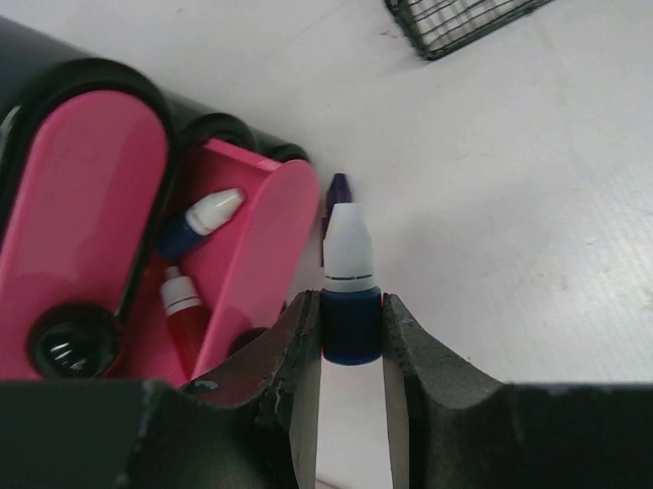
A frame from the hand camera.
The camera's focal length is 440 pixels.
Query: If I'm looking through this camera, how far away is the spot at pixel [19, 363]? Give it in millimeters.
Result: 164 millimeters.
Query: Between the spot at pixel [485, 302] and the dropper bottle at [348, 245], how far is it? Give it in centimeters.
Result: That's roughly 13.7 centimeters.
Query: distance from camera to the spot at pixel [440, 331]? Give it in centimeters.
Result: Its depth is about 25.6 centimeters.
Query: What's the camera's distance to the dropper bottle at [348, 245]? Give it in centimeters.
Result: Around 14.0 centimeters.
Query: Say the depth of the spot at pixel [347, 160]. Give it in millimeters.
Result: About 288 millimeters from the camera.
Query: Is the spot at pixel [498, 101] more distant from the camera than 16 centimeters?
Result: Yep
